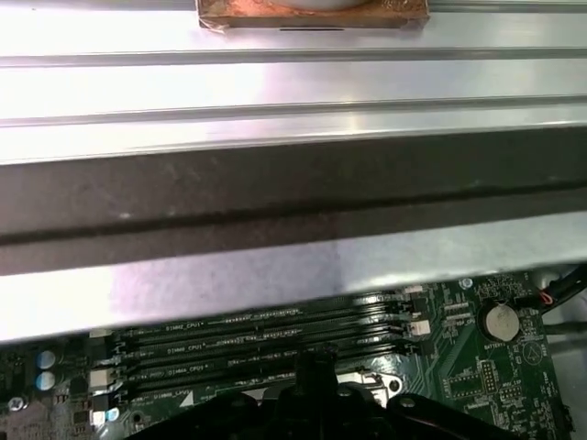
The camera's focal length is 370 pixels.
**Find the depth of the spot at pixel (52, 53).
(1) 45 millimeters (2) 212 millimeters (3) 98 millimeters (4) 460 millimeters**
2

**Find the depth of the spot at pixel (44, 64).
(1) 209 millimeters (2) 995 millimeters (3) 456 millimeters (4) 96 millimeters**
1

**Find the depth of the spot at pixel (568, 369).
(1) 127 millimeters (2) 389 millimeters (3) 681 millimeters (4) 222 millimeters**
4

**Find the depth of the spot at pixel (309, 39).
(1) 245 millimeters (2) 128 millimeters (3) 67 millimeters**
1

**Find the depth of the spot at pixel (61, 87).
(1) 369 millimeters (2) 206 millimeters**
2

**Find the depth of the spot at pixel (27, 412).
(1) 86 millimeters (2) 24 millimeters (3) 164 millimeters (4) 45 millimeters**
3

